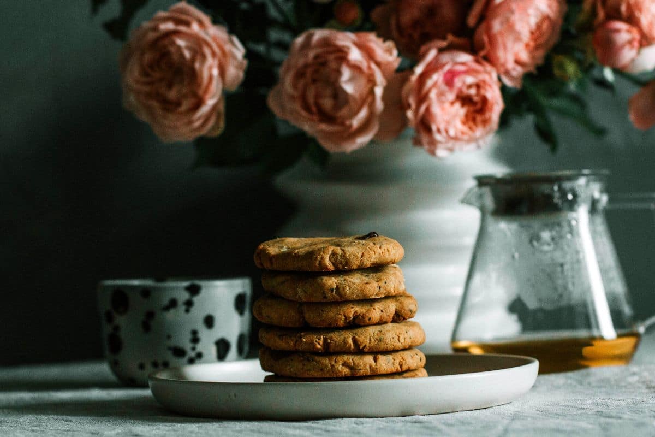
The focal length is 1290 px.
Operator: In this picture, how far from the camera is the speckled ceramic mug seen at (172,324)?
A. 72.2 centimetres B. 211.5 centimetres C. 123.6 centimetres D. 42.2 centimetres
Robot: A.
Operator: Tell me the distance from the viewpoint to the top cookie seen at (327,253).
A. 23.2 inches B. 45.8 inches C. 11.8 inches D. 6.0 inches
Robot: A.
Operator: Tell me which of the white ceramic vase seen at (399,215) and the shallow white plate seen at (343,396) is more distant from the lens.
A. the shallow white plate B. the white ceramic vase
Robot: B.
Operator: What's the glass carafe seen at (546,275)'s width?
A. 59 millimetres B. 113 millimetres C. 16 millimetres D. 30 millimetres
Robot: B.
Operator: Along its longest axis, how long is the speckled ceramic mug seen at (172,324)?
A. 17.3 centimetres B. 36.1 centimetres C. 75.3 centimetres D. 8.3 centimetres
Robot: D.
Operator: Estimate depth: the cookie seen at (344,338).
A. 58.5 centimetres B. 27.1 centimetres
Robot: A.
